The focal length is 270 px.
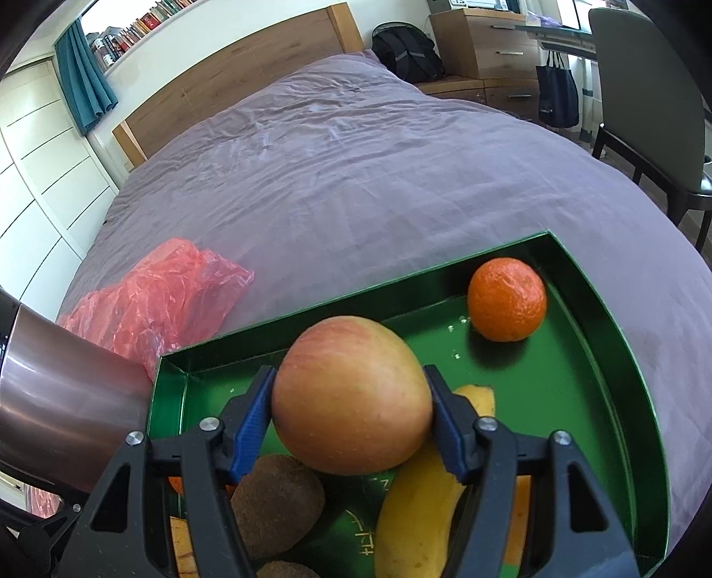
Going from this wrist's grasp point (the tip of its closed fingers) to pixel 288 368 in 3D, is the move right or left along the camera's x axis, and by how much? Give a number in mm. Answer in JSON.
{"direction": "left", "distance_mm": 22}

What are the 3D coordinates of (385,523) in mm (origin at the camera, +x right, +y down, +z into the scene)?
(15, 91, 82)

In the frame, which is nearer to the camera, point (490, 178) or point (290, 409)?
point (290, 409)

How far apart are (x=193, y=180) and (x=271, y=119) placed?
35.3 cm

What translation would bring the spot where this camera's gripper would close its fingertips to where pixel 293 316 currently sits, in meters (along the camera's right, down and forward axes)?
(-0.034, -0.026, 0.033)

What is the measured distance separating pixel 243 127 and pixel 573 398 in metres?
1.147

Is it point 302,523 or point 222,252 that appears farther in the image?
point 222,252

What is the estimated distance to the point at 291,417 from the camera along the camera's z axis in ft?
0.282

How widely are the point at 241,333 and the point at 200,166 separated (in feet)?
2.549

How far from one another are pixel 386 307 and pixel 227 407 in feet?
0.350

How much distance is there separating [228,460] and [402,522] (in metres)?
0.069

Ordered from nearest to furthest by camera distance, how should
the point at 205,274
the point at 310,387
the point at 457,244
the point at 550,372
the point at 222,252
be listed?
the point at 310,387
the point at 550,372
the point at 457,244
the point at 205,274
the point at 222,252

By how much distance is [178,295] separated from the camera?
8.08 inches

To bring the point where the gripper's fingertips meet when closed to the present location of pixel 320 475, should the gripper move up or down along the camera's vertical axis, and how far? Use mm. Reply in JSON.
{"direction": "down", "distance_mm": 58}

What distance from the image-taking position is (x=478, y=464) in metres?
0.060

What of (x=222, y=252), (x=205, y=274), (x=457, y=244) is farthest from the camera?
(x=222, y=252)

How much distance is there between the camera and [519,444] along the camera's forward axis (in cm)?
6.5

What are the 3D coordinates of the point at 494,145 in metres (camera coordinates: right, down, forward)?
(0.185, -0.193, 0.269)

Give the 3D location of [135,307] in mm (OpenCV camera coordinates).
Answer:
(-205, 9, 205)

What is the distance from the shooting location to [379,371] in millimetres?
86

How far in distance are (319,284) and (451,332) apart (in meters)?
0.102

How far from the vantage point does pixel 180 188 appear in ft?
2.033

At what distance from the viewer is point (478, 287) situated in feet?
0.415

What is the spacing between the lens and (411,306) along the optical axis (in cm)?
16.2

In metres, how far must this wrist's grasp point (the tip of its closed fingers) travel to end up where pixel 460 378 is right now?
0.059

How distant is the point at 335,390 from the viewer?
0.271 feet
